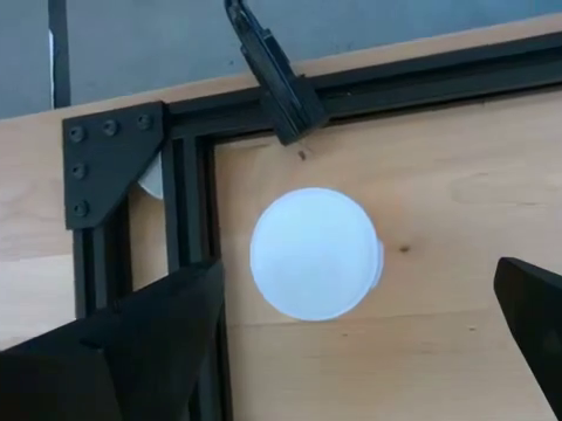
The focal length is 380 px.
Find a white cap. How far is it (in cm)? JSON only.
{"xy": [314, 254], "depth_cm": 12.7}
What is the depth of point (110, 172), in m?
0.195
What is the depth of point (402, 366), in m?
0.183
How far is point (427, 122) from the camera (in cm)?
19.0
